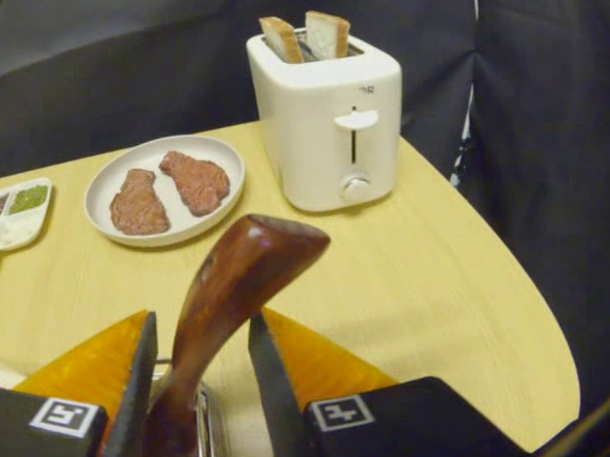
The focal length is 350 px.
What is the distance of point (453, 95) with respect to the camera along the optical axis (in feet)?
2.470

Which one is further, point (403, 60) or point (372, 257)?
point (403, 60)

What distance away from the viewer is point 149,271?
1.037ft

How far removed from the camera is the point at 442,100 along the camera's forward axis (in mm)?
755

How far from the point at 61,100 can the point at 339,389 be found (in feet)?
2.146

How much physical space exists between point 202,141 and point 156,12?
0.954 feet

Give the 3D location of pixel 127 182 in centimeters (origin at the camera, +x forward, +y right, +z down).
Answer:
(40.3, -23.1, -6.7)

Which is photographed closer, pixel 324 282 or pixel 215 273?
pixel 215 273

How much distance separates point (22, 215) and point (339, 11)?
68.5 cm

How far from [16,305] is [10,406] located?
0.316 m

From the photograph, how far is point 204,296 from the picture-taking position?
0.105 meters

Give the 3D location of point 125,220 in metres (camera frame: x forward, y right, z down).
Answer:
(0.353, -0.203, -0.007)

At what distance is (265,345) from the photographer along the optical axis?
130mm

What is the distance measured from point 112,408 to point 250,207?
32.2 cm

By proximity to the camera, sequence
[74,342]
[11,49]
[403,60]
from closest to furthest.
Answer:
[74,342], [11,49], [403,60]

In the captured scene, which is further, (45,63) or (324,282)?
(45,63)

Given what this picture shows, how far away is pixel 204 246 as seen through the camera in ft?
1.129

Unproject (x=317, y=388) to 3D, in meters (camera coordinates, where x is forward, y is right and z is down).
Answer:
(0.097, 0.008, 0.056)

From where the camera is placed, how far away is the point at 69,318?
10.40 inches

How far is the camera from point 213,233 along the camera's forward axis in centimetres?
35.8

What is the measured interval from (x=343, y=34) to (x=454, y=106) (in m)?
0.605

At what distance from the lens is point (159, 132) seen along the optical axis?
0.587m

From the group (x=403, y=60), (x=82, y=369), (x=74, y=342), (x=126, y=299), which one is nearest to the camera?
(x=82, y=369)
